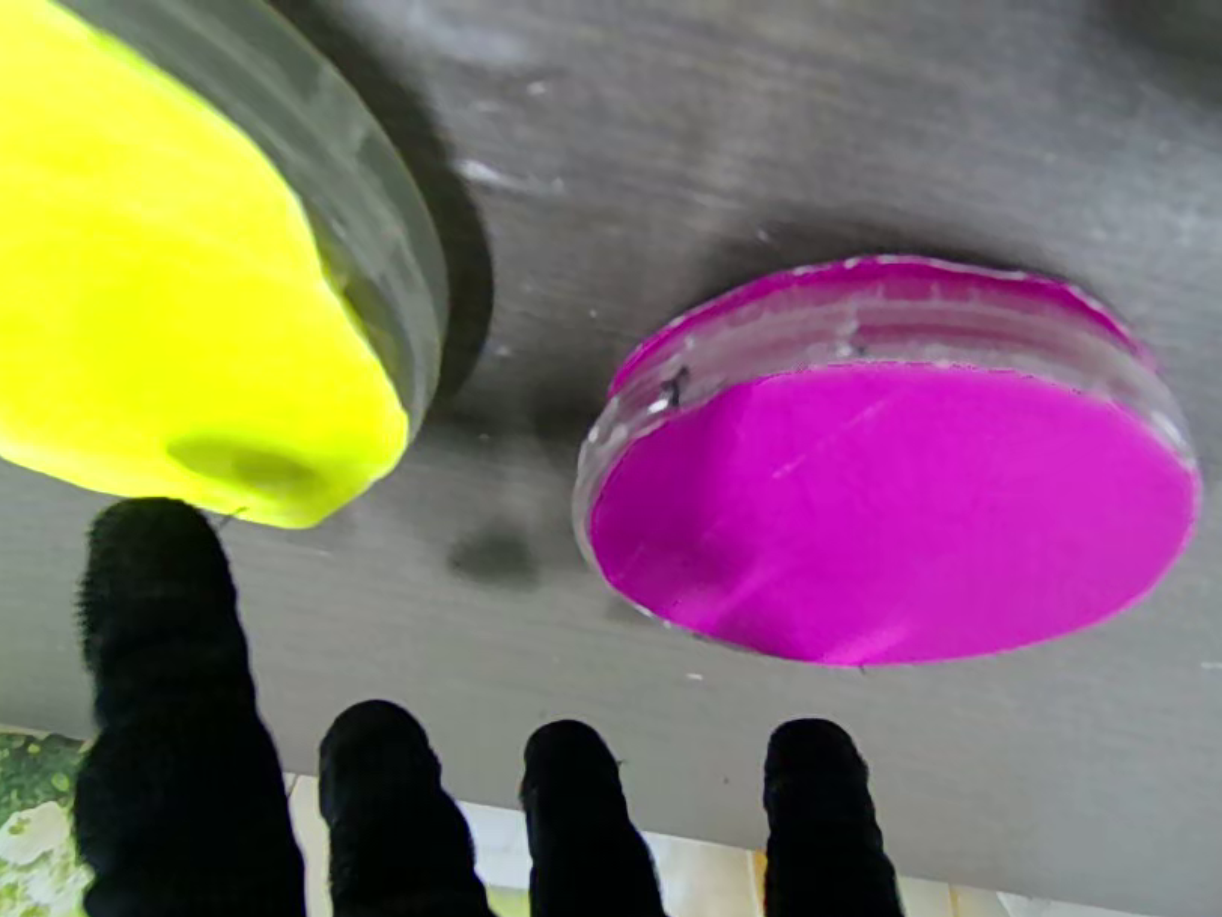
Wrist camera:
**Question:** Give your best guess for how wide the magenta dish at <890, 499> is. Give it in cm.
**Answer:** 7.7 cm.

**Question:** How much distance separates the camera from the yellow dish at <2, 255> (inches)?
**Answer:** 3.5 in.

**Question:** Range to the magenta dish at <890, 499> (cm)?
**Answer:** 11.3 cm.

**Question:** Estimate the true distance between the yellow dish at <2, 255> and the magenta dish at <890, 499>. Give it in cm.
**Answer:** 11.1 cm.

